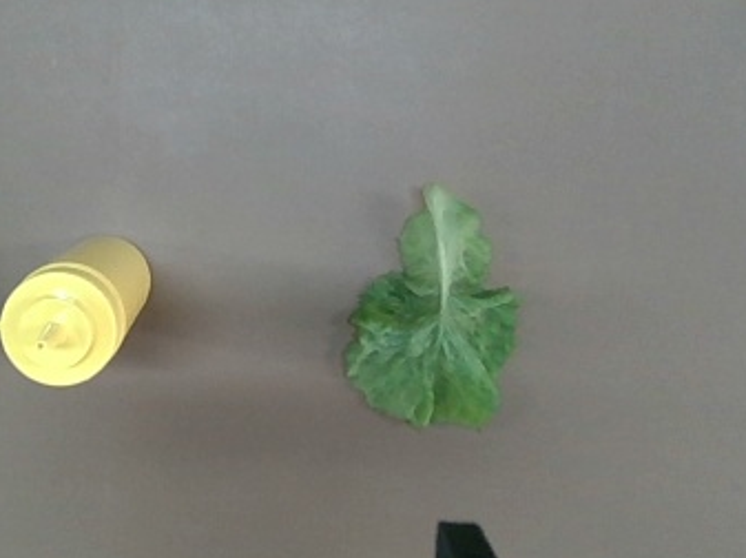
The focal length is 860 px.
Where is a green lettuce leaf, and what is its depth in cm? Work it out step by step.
Pixel: (432, 333)
Edge pixels: (397, 417), (485, 240)
Apparent span = sqrt((485 - 397)**2 + (417 - 240)**2) = 198 px
Actual span ~ 13.9 cm
Depth = focal length * actual span / apparent span = 860 * 13.9 / 198 = 60.4 cm
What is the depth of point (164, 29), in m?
0.590
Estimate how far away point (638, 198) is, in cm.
59.6
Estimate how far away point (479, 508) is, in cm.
62.2
